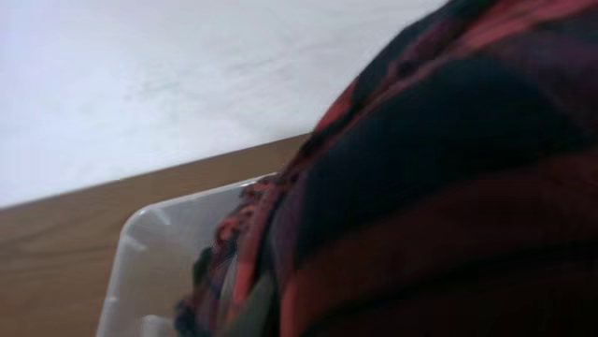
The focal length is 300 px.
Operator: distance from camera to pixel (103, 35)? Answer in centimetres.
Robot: Its depth is about 36.7cm.
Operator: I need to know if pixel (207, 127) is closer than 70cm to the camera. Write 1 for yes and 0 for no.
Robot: 1
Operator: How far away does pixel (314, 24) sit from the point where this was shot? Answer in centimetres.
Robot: Close to 38.9cm.
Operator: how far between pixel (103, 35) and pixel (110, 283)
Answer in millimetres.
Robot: They're about 295mm apart.
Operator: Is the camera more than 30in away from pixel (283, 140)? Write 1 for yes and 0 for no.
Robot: 0
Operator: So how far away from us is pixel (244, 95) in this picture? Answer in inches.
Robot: That's 17.7in.
